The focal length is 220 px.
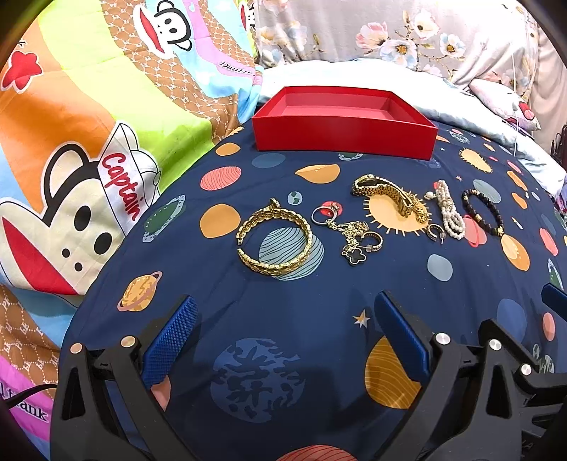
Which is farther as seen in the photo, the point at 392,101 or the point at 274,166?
the point at 392,101

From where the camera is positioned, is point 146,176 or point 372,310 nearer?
point 372,310

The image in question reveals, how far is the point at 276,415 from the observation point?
0.263 ft

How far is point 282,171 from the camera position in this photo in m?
0.23

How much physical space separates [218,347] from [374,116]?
0.44 metres

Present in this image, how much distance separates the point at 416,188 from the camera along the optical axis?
0.659ft

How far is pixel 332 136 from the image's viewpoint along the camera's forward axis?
247mm

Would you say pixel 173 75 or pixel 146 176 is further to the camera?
pixel 173 75

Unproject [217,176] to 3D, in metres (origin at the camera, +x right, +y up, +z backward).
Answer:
(-0.078, 0.063, -0.240)

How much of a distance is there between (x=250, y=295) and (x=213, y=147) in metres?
0.26

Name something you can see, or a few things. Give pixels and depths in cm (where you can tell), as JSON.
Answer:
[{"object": "pearl strand", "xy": [448, 213]}, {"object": "cartoon-monkey quilt", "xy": [89, 142]}, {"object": "gold watch", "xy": [378, 189], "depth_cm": 19.5}, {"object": "gold cuff bangle", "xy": [275, 238]}, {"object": "black clover charm", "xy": [355, 256], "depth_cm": 14.9}, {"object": "dark bead bracelet", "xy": [484, 211]}]

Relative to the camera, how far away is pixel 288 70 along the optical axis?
2.515 feet

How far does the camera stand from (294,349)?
10.8 cm

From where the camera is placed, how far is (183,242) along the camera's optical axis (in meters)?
0.17

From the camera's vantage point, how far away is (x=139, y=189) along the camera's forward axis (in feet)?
0.68

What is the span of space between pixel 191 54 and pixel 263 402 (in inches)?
24.87

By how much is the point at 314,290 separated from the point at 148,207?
22.2 cm

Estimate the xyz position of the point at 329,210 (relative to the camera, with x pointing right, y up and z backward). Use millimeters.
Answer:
(39, 18, -185)
